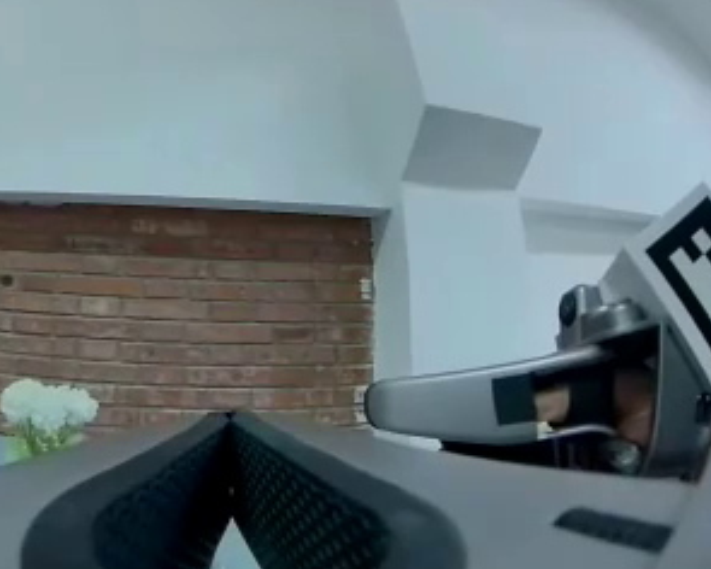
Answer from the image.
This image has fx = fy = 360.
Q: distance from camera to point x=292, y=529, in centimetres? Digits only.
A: 8.6
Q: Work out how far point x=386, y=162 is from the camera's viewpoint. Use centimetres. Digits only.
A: 102.4
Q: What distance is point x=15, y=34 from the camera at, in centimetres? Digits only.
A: 59.2
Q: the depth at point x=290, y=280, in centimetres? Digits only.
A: 103.4
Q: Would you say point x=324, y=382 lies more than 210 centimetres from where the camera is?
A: no
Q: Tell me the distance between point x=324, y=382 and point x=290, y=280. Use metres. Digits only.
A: 0.306
